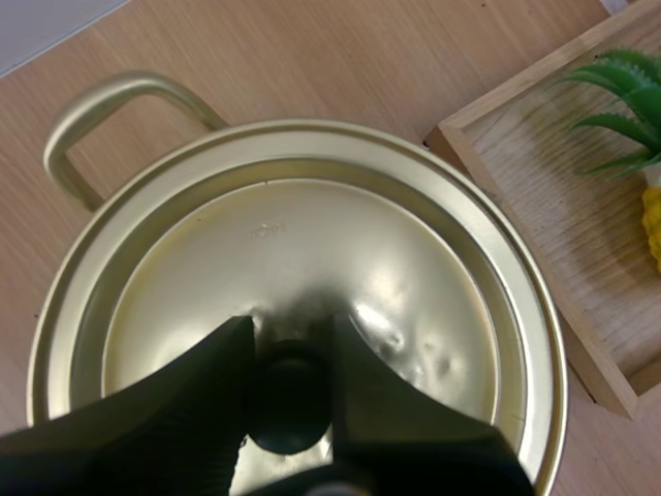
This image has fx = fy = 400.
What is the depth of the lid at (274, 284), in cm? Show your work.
True size ≈ 15.9 cm
Opposite edges: (69, 255), (555, 324)
Size in pixels = √((555 − 69)² + (324 − 255)²) = 491 px
Distance from the camera = focal length × true size / size in pixels = 400 × 15.9 / 491 = 13.0 cm
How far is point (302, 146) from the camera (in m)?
0.13
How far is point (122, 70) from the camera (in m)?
0.21
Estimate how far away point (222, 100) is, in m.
0.21
